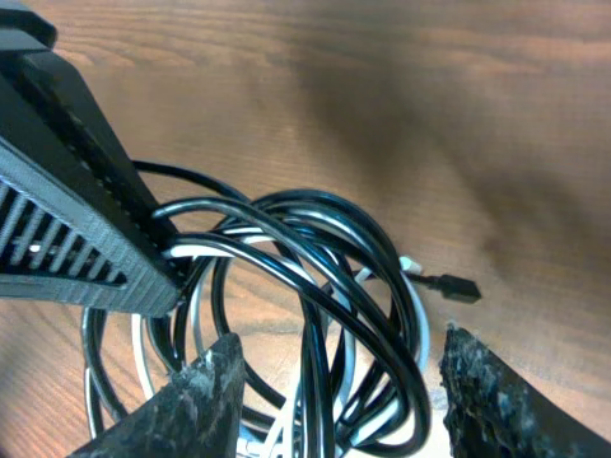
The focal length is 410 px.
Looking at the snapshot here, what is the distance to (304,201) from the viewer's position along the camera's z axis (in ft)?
0.411

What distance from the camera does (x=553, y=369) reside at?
190 mm

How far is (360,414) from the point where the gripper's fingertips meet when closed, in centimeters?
3.9

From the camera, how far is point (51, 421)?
0.351 metres

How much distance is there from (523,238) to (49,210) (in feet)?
0.681

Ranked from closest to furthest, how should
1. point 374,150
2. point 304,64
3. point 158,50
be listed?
1. point 374,150
2. point 304,64
3. point 158,50

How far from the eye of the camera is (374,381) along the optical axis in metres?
0.122

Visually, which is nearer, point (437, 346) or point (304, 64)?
point (437, 346)

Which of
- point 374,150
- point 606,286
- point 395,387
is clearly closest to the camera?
point 395,387

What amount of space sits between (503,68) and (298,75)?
0.484 feet

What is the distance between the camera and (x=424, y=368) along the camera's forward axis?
209mm

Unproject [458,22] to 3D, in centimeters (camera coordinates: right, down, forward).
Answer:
(10.0, -13.5, 26.1)

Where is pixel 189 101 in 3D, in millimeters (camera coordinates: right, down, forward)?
(-102, -113, 371)

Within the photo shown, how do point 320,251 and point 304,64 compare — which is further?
point 304,64

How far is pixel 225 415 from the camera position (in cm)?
7.9

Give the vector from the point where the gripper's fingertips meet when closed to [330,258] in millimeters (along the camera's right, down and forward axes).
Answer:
(1, -26, 22)

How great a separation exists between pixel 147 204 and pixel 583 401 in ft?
0.668

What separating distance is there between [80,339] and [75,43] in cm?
34.6

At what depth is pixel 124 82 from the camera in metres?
0.428

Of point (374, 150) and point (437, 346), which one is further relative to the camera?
point (374, 150)

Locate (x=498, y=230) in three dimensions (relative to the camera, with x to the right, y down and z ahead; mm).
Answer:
(105, 1, 218)

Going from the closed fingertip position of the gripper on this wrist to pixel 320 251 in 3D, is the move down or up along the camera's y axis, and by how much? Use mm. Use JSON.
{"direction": "up", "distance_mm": 28}

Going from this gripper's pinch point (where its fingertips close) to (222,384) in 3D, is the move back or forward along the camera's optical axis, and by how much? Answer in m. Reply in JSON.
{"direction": "back", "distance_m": 0.019}

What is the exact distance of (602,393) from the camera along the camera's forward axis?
178mm

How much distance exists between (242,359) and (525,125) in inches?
8.34

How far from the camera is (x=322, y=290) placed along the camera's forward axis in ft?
0.372

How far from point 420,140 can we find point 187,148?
0.654 ft
